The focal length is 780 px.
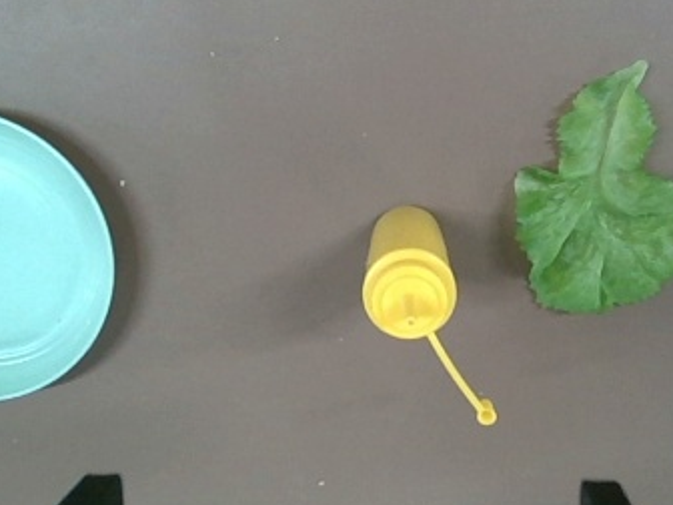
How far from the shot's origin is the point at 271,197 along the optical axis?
0.53m

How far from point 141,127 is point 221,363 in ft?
0.56

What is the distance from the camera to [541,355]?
0.54m

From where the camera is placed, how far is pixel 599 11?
0.48 metres

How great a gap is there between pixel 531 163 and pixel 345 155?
4.91 inches

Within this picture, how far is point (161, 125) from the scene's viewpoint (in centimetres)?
52.1

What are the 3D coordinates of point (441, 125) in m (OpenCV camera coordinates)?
(0.070, -0.084, 0.506)

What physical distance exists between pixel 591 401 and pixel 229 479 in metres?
0.27

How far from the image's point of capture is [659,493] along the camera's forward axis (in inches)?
22.04

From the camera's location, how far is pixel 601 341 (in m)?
0.54

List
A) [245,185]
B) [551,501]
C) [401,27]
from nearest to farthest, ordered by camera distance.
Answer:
[401,27] < [245,185] < [551,501]

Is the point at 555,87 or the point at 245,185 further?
the point at 245,185

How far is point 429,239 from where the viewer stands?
0.43 m

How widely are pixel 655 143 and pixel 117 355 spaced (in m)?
0.40

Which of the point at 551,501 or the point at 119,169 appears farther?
the point at 551,501

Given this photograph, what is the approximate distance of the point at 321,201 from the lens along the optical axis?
1.723 feet

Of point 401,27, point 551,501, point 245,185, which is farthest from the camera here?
point 551,501

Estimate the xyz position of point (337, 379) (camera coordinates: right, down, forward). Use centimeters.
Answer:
(0.2, 8.9, 55.6)

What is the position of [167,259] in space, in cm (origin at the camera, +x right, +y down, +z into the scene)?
(-11.4, 0.4, 54.4)

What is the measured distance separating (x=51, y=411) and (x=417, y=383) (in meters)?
0.26

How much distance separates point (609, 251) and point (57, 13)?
395 mm

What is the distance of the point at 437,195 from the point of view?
1.701ft
